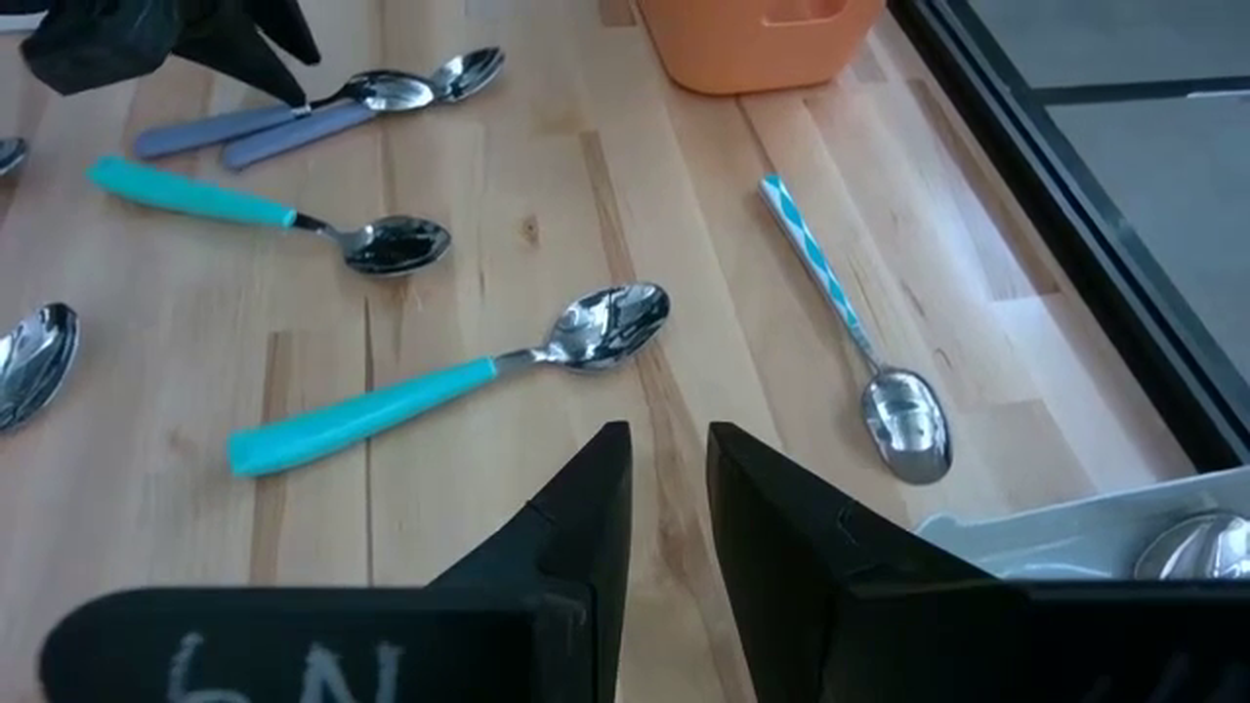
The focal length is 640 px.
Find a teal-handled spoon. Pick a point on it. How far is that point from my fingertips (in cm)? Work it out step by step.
Where the fingertips would meet: at (681, 454), depth: about 10.9 cm
Teal-handled spoon: at (610, 323), depth: about 28.8 cm
Ahead = object depth - fingertip depth = 28.8 - 10.9 = 17.9 cm
Right of the fingertips: about -1.5 cm
Down from the fingertips: about -2.9 cm
Distance = sqrt(ahead^2 + right^2 + down^2) = sqrt(17.9^2 + (-1.5)^2 + (-2.9)^2) = 18.2 cm
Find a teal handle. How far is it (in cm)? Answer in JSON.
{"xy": [266, 450], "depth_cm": 25.0}
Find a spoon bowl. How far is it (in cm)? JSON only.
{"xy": [41, 342], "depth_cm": 26.6}
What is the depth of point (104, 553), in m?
0.240
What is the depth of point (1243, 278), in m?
1.445
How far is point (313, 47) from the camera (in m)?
0.362
